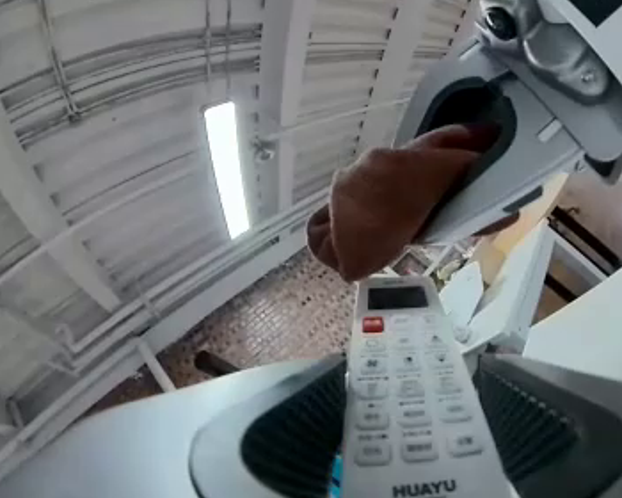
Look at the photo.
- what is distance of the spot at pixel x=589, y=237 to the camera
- 1071 mm
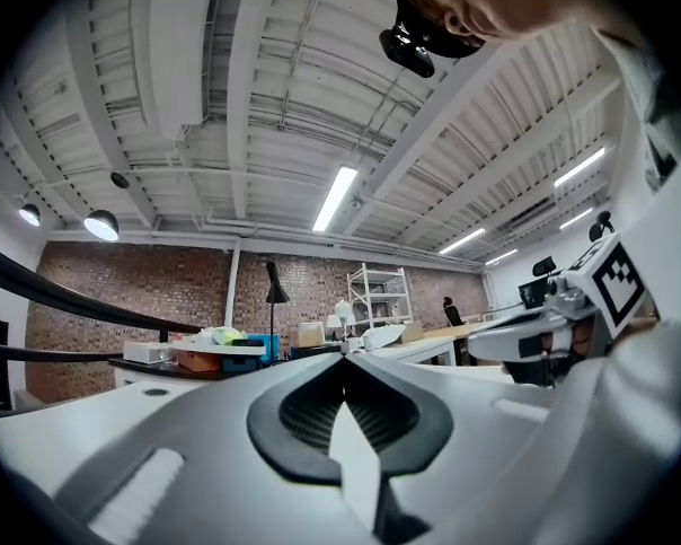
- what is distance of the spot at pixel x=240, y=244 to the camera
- 2685 mm
